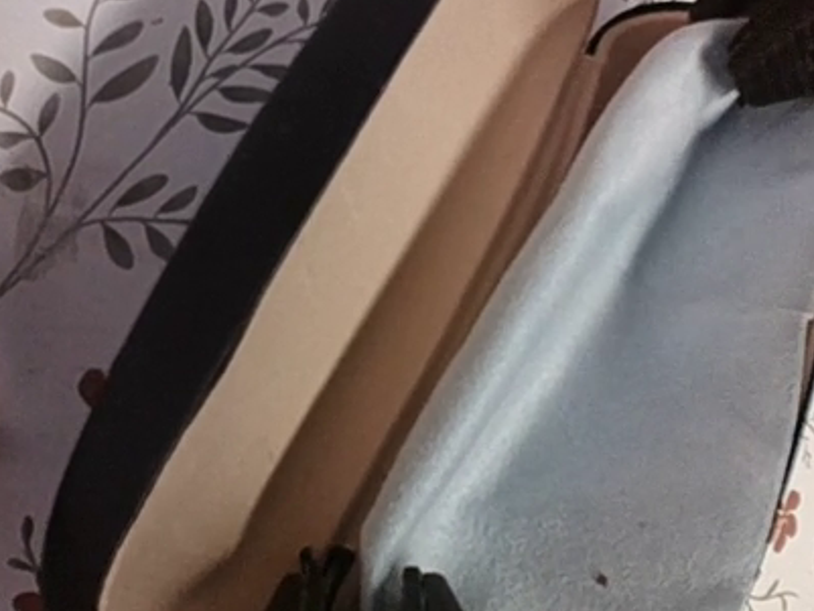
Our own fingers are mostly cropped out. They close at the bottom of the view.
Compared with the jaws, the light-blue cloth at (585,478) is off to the right.
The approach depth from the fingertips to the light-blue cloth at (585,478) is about 9 mm.
